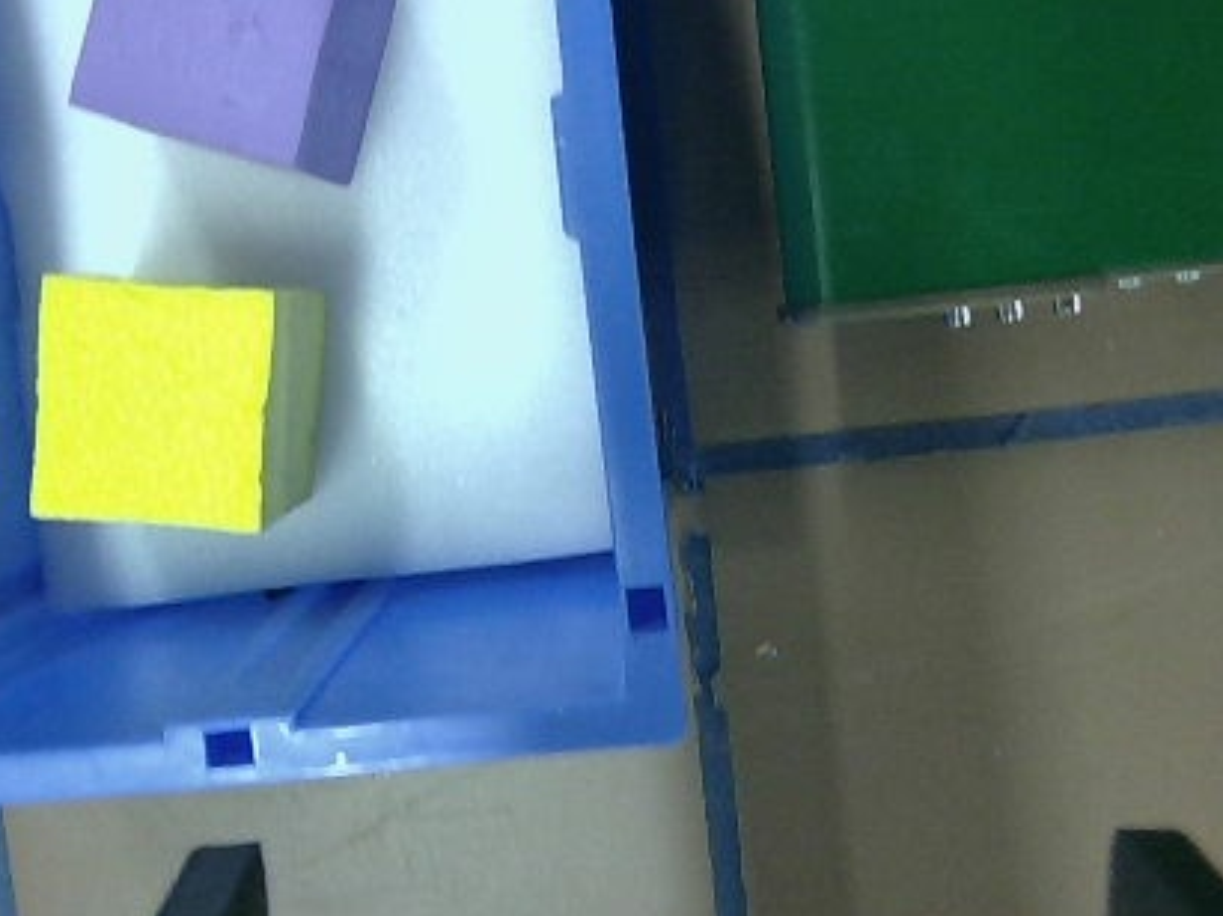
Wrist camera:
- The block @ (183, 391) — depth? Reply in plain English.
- About 33.1 cm.
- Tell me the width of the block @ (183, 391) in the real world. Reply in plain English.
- Close to 7.3 cm.
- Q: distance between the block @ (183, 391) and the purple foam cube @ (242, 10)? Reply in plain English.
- They're about 9.1 cm apart.
